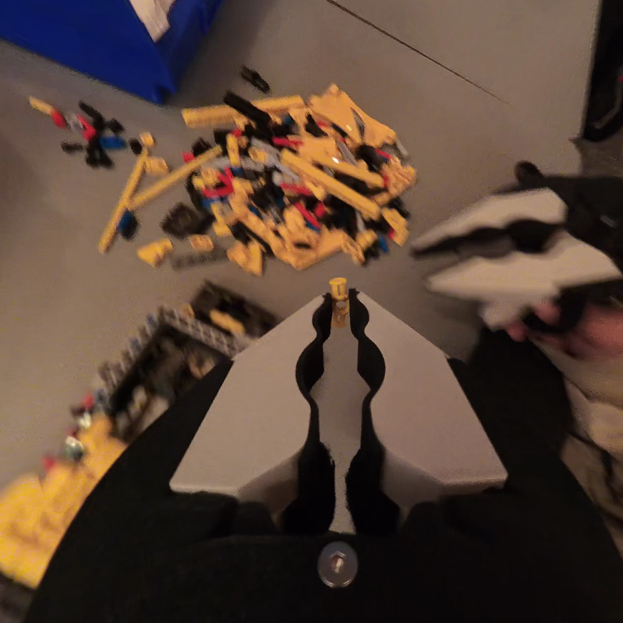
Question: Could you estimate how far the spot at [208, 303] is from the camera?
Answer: 9.8 in.

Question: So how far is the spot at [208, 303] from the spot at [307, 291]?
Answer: 3.0 in.

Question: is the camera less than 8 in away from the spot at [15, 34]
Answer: No.

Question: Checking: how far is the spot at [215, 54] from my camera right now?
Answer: 12.5 in.

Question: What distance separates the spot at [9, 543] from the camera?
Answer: 6.3 in.

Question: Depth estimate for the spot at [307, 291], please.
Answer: 11.1 in.

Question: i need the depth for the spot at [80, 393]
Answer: 9.4 in.

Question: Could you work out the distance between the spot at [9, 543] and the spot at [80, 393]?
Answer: 3.7 in.

